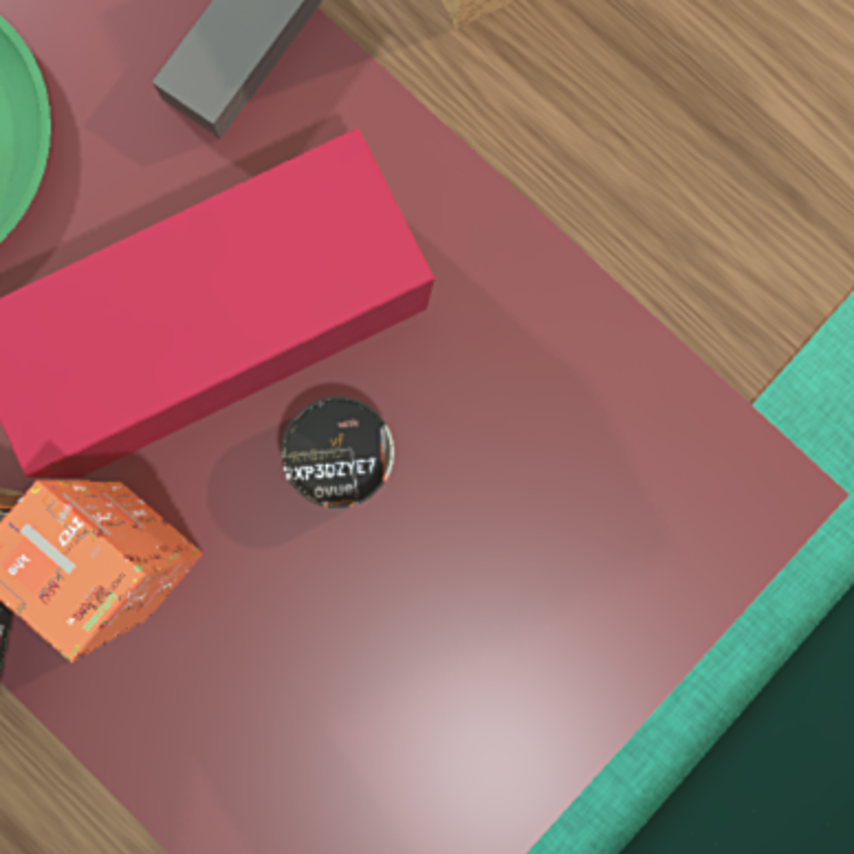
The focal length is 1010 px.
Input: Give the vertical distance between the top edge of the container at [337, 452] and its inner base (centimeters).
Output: About 1.5 centimetres.
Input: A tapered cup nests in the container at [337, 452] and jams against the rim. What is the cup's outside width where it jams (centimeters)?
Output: About 4.5 centimetres.
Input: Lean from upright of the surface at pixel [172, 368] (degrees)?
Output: About 90 deg.
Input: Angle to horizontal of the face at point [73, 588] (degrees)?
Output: About 0 deg.
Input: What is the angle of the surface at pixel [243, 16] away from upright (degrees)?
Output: About 90 deg.
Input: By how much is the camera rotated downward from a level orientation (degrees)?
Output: About 86 deg.
